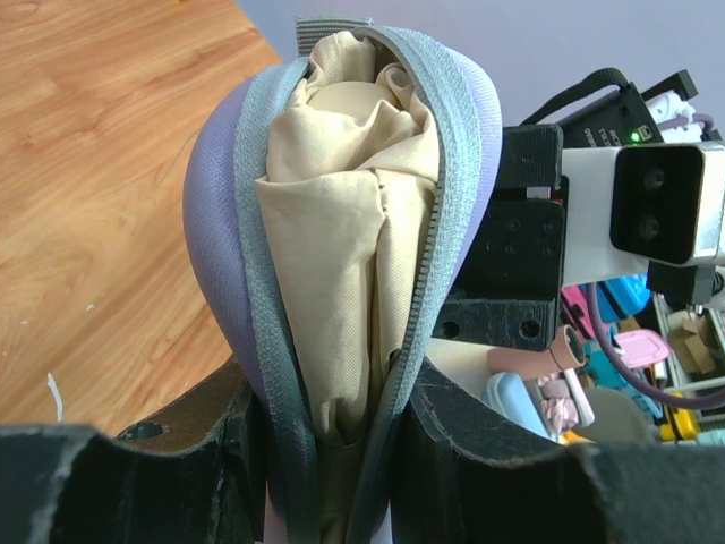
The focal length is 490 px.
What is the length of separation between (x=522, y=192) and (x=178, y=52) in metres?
0.49

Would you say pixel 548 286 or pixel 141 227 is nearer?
pixel 548 286

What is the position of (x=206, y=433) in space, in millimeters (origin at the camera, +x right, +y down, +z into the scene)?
(-23, 23, 70)

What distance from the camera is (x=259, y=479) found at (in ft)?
0.33

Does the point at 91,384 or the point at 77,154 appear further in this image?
the point at 77,154

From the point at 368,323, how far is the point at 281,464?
0.107 feet

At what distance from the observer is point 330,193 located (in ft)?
0.27

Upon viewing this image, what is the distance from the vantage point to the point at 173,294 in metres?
0.42

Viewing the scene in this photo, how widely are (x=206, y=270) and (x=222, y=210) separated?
0.01m

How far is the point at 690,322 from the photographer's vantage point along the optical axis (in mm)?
4529

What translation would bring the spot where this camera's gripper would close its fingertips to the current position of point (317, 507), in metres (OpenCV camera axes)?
(0.000, 0.028, -0.052)

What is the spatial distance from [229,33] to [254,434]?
659 millimetres

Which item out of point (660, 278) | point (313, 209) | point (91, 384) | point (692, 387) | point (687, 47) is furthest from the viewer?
point (692, 387)

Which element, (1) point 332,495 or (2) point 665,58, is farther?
(2) point 665,58

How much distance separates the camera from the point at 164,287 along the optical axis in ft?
1.38

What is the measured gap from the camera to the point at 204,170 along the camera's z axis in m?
0.09

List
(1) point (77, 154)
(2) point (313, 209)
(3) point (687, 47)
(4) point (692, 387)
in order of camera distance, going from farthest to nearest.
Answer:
(4) point (692, 387)
(3) point (687, 47)
(1) point (77, 154)
(2) point (313, 209)

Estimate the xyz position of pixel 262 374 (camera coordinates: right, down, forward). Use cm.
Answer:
(-1.8, 1.9, 8.8)

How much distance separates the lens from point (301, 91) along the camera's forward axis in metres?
0.09

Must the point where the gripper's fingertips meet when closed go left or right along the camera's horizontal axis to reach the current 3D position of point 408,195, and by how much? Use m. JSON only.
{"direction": "right", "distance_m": 0.017}

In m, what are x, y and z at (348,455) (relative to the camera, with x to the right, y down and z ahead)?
(-0.003, 0.036, 0.095)

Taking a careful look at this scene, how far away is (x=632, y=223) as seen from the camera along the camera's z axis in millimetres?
193

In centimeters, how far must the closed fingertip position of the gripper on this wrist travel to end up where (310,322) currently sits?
6.4

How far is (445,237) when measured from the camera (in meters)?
0.09

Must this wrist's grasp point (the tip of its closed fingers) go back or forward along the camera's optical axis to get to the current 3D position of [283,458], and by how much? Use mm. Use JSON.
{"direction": "back", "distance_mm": 57}

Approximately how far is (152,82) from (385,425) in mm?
519

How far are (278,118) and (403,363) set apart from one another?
0.05 meters
